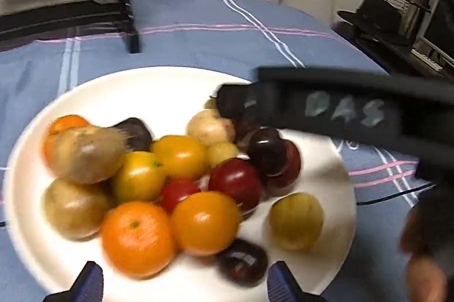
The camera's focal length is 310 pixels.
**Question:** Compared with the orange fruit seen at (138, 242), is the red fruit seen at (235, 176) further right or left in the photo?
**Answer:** Right.

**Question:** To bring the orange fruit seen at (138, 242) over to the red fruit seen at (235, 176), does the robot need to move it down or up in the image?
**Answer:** Up.

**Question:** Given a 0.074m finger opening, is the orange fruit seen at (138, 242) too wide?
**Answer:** Nope.

